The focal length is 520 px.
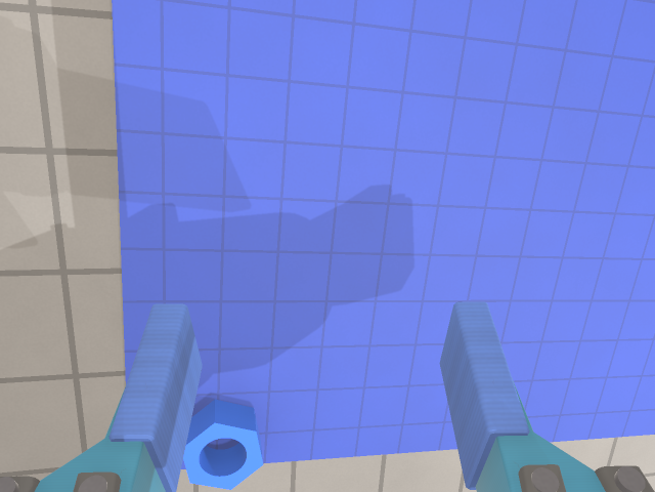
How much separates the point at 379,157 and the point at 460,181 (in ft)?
0.101

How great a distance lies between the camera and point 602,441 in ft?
0.772

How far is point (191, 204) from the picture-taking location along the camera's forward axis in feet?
0.536

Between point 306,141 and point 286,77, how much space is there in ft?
0.066

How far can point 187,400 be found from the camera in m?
0.122

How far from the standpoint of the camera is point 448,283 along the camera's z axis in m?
0.191

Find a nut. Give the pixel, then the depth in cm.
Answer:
(224,460), 19.0 cm

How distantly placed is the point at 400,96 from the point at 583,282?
107 millimetres

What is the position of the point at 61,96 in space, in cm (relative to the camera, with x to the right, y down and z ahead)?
(-7.4, -4.2, 14.7)

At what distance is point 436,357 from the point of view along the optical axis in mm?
201

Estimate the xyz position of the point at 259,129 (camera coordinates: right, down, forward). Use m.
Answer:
(-0.021, -0.036, 0.160)

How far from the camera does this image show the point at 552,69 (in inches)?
6.76

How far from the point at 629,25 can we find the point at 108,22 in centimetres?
16.4

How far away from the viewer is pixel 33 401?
0.575 feet

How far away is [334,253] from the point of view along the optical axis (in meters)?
0.178
